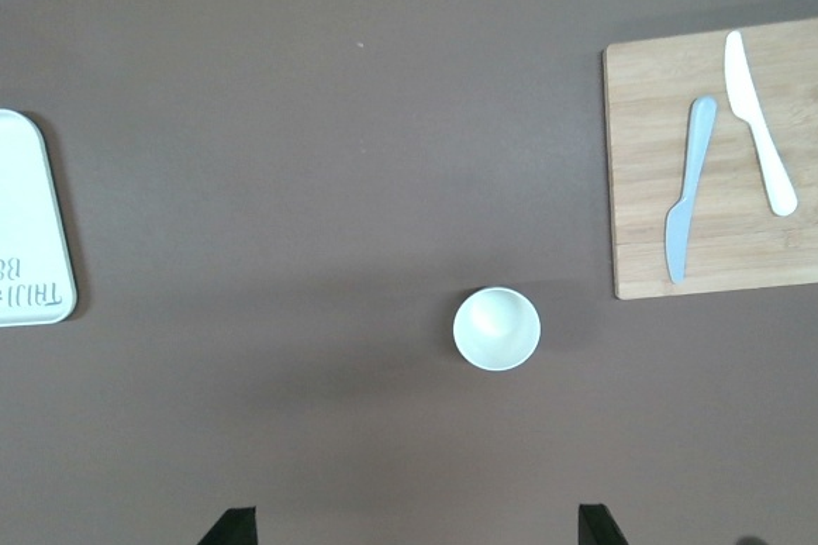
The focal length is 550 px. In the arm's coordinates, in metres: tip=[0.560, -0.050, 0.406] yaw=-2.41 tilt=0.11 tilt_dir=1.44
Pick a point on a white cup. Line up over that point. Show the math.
White cup: at (496, 324)
Spot straight below the gripper: (469, 310)
Gap right in the image ~ 0.024 m
Gap up in the image ~ -0.018 m
Image right, in the arm's axes = (cos(yaw), sin(yaw)) = (cos(-2.41), sin(-2.41)) = (-0.744, -0.668)
Image up, in the arm's axes = (-sin(yaw), cos(yaw)) = (0.668, -0.744)
Move = gap right * image right + gap up * image up = 0.024 * (-0.744, -0.668) + (-0.018) * (0.668, -0.744) = (-0.030, -0.003) m
Target = tip + move = (0.560, -0.050) + (-0.030, -0.003) = (0.530, -0.053) m
Distance to move = sqrt((-0.030)**2 + (-0.003)**2) = 0.030 m
Lined up before the move (within 0.02 m)? 0.030 >= 0.02, so no
